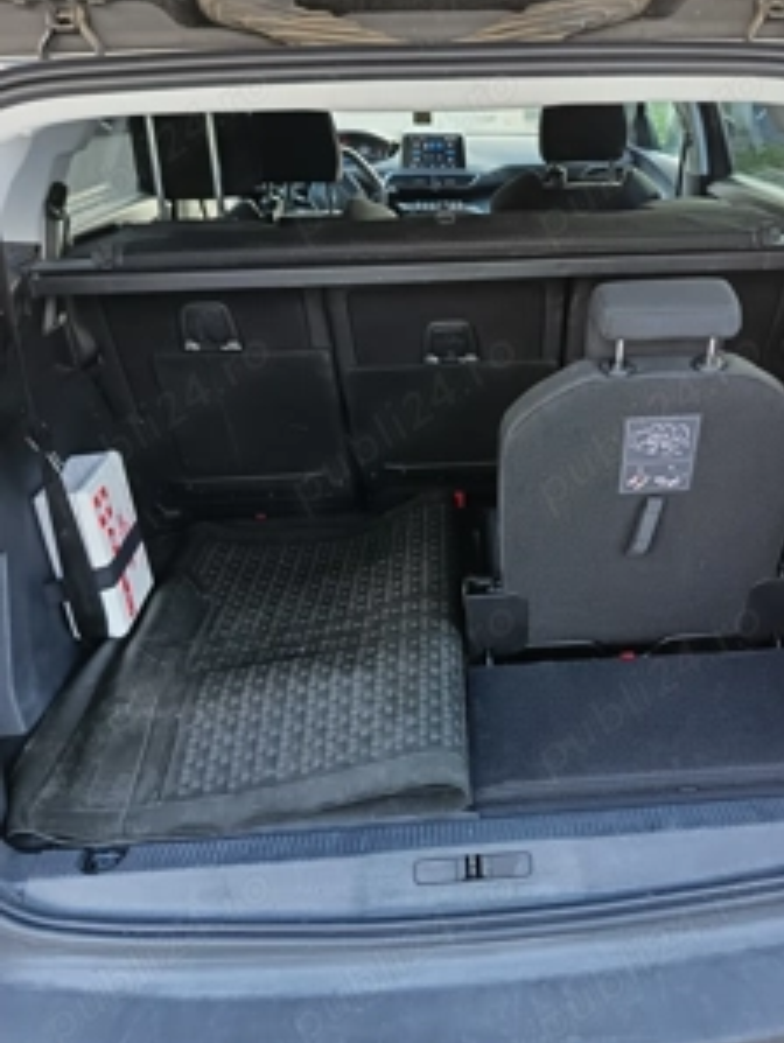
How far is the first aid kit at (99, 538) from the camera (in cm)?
150.3
